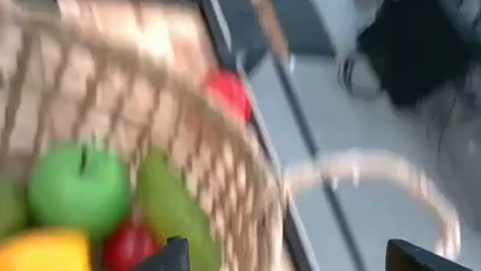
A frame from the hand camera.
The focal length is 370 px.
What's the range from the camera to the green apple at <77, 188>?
Somewhere near 28.3 centimetres.
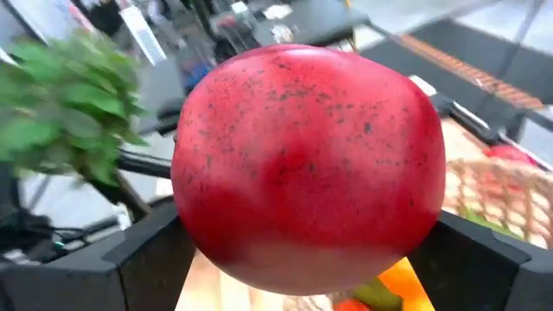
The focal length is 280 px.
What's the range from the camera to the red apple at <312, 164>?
Somewhere near 6.4 centimetres.
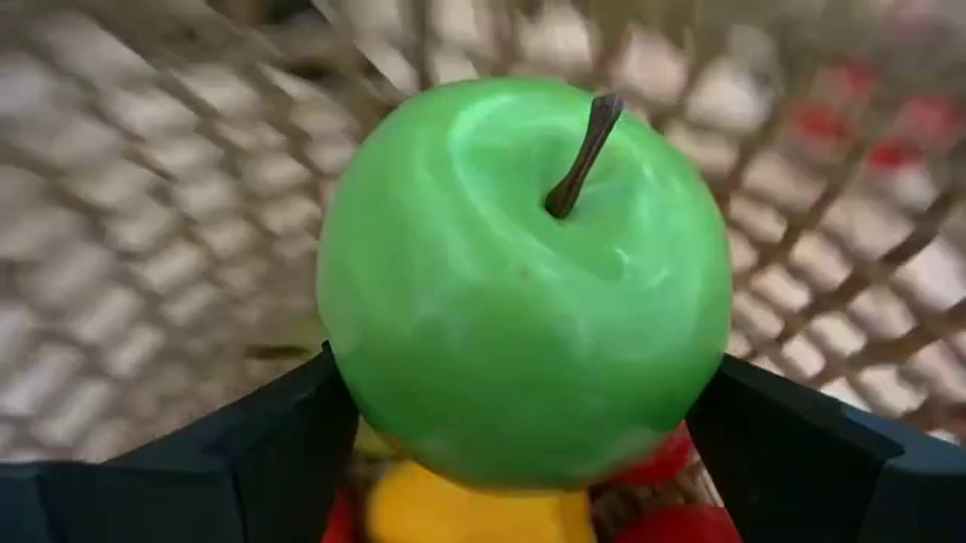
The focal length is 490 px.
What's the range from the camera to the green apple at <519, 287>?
Somewhere near 6.9 centimetres.
